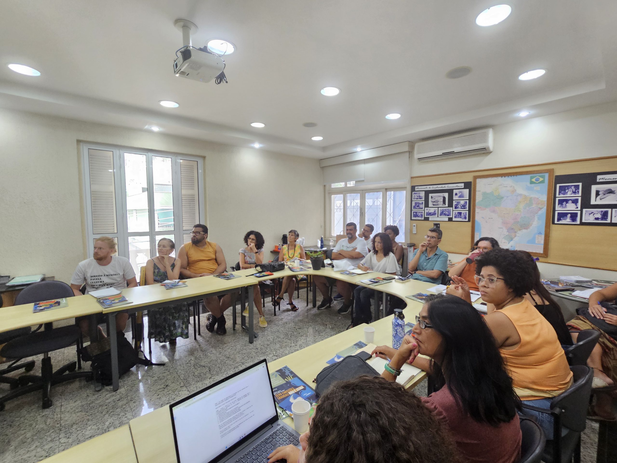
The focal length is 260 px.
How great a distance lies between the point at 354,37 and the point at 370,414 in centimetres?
233

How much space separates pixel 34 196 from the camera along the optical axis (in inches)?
128

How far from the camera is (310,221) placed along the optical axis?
6.23 meters

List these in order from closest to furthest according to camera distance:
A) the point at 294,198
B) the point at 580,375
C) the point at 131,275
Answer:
the point at 580,375, the point at 131,275, the point at 294,198

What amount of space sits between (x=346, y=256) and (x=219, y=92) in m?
2.91

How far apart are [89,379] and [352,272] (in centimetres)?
295

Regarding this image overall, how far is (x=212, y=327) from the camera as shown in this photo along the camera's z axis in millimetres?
3445

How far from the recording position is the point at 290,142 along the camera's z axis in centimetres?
502

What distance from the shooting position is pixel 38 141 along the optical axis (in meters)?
3.25

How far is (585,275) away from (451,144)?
7.69ft

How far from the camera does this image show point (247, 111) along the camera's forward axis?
11.4 ft

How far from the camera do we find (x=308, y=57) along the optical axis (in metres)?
2.21

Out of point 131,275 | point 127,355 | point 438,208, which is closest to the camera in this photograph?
point 127,355

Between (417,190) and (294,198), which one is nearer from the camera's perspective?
(417,190)

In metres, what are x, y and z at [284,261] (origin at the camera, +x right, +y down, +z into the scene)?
(-0.42, 0.51, 4.54)

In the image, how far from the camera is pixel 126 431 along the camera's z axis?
3.25 feet

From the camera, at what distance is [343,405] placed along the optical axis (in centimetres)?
54

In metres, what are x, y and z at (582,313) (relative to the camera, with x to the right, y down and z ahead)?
(2.39, 0.71, 2.30)

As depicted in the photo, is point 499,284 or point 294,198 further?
point 294,198

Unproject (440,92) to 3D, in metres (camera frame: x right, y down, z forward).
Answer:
(1.46, -1.53, 2.90)

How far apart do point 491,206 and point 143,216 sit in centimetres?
523

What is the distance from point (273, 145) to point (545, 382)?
4.66 m

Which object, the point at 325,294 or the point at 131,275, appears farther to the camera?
the point at 325,294
